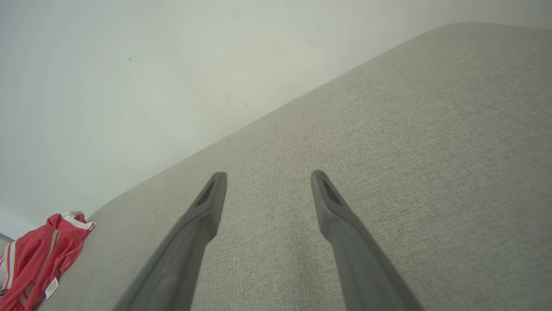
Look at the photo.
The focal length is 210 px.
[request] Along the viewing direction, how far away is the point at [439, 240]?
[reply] Approx. 13.8cm
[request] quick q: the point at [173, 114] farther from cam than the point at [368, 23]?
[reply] Yes
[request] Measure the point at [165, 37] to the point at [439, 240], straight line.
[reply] Approx. 63.7cm
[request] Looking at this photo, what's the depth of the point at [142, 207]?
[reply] Approx. 38.9cm
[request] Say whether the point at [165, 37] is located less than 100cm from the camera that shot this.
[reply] Yes
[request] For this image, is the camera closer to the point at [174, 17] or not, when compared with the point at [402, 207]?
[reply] No
